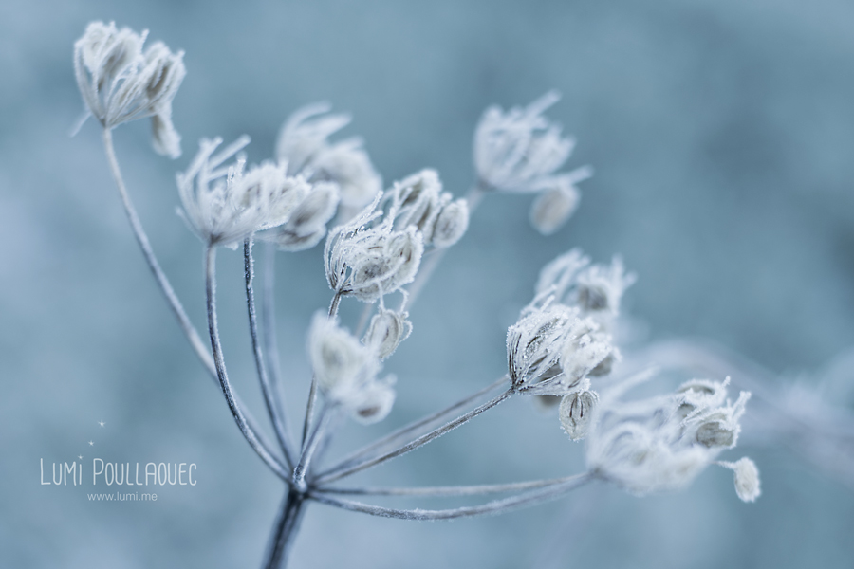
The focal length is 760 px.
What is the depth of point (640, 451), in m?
0.103
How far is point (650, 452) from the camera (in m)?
0.102
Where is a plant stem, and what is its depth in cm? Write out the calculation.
Pixel: (166, 284)
Endpoints: (103, 131), (286, 478)
Span in pixels = √((286 - 103)² + (478 - 131)²) = 392 px
Actual span ≈ 5.6 cm
Depth = focal length · actual span / span in pixels = 760 · 5.6 / 392 = 10.9 cm
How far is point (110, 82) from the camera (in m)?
0.113
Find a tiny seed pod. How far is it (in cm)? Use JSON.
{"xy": [578, 412], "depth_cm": 10.2}
